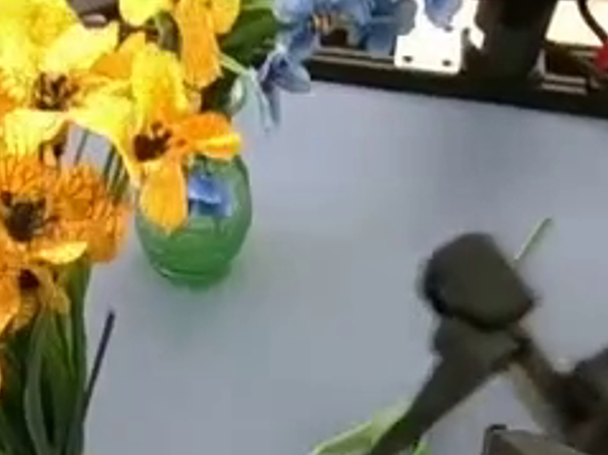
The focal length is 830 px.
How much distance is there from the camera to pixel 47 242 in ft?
0.45

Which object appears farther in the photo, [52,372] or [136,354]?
[136,354]

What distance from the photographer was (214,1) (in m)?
0.20

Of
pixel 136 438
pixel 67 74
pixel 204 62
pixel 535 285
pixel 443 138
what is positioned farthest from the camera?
pixel 443 138

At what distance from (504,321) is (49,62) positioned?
21.8cm

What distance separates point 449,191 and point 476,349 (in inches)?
11.98

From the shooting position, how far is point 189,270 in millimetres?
509

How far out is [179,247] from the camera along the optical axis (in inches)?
19.37

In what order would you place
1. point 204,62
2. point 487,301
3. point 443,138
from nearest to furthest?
point 204,62, point 487,301, point 443,138

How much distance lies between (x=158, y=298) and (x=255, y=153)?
0.16 meters

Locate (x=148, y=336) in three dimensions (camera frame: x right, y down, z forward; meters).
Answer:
(-0.094, 0.066, 0.490)

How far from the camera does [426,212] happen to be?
0.60 m

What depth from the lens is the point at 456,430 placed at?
0.47 metres

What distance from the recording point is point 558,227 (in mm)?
598

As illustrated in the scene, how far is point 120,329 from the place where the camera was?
49.3 cm

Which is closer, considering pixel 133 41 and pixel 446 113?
pixel 133 41

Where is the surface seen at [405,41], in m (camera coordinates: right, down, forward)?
(0.078, -0.148, 0.711)

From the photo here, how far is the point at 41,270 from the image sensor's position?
0.15 m

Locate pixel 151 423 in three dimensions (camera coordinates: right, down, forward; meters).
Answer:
(-0.085, 0.109, 0.447)

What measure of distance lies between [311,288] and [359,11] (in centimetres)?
24.7

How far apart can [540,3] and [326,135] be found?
0.18m

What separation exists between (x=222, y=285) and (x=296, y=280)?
48 mm

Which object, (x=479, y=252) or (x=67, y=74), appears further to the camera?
(x=479, y=252)
